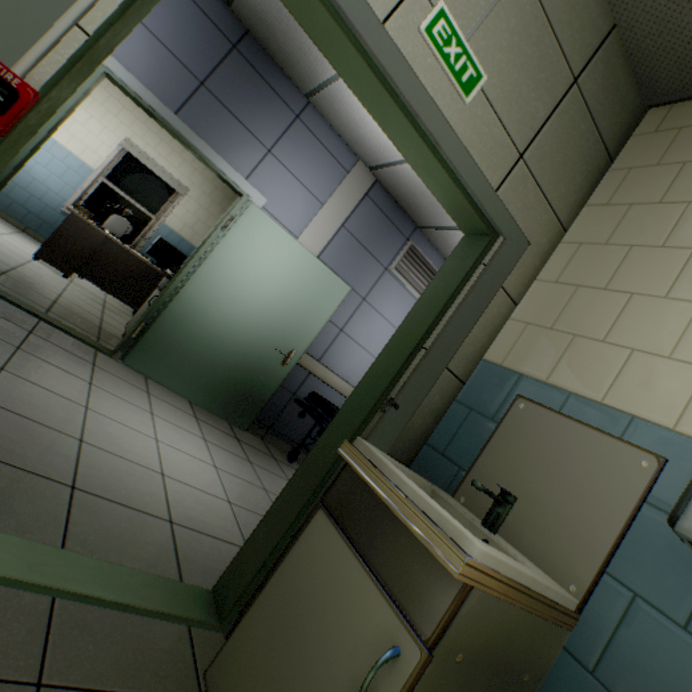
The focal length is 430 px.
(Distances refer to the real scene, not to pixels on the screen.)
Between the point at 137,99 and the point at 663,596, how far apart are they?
4.81m

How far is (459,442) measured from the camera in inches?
75.1

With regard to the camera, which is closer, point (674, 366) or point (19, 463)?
point (674, 366)

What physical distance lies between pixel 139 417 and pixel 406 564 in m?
2.84

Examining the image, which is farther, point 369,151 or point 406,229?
point 406,229

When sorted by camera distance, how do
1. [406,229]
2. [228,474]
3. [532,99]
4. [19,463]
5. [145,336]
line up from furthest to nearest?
1. [406,229]
2. [145,336]
3. [228,474]
4. [19,463]
5. [532,99]

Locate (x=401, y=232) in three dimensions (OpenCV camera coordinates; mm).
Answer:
(727, -1467, 5376)

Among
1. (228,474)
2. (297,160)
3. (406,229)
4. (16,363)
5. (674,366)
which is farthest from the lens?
(406,229)

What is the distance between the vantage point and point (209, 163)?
13.9 ft

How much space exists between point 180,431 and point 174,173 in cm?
669

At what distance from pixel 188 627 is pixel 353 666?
3.14 ft

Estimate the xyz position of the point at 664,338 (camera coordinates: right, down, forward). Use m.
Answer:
(1.19, -0.03, 1.50)

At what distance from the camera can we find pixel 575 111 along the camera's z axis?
1.97 m

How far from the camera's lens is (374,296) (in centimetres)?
544

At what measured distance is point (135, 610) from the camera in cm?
162

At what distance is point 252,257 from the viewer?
14.8 ft

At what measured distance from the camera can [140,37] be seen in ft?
12.3

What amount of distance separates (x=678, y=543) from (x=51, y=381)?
134 inches

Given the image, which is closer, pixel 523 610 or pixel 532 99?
pixel 523 610

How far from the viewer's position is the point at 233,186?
4.41 m

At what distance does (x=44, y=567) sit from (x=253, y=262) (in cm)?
341

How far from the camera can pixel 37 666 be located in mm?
1256

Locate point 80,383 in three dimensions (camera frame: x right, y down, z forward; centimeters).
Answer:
(-190, 27, 323)
